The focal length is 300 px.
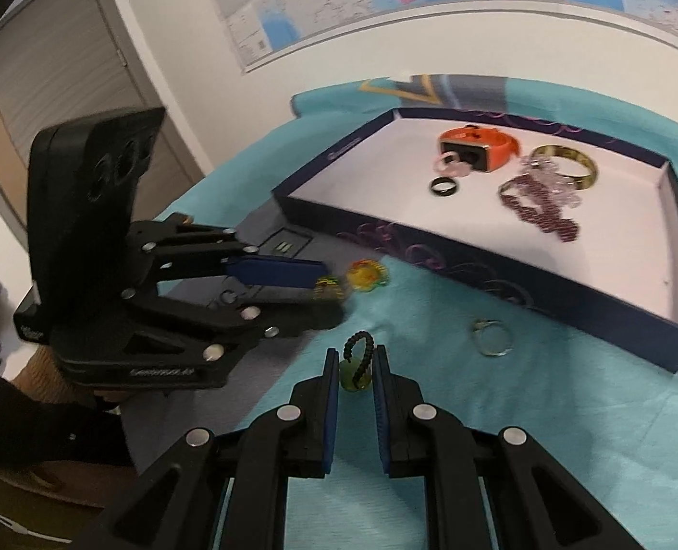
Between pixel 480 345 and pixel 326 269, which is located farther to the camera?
pixel 326 269

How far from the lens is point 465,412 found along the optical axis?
0.343ft

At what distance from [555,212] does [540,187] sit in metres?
0.023

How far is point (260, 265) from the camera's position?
0.165 meters

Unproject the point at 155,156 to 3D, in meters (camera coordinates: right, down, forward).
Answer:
(-0.840, -0.543, 1.075)

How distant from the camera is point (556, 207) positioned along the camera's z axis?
5.84 inches

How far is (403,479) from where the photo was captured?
94 mm

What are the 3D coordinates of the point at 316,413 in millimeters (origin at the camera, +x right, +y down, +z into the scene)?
(-7, 41, 80)

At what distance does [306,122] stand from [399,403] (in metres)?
0.521

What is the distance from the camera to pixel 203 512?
46mm

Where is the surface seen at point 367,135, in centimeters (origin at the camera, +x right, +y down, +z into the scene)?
(2.9, -14.7, 28.3)

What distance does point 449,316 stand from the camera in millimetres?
138

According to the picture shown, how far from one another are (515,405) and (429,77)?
1.321 feet

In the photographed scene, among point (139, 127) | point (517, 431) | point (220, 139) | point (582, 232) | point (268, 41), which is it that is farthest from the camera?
point (220, 139)

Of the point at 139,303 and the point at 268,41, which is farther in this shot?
the point at 268,41

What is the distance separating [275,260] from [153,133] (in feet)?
0.331

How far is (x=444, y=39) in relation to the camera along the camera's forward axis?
0.278 metres

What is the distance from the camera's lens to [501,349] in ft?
0.381

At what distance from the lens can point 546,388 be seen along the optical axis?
0.314ft

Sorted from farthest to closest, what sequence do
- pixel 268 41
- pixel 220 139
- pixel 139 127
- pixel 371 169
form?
pixel 220 139 → pixel 268 41 → pixel 371 169 → pixel 139 127

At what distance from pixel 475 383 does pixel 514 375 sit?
1.8 cm

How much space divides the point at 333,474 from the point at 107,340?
0.107m

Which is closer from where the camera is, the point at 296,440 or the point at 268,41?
the point at 296,440
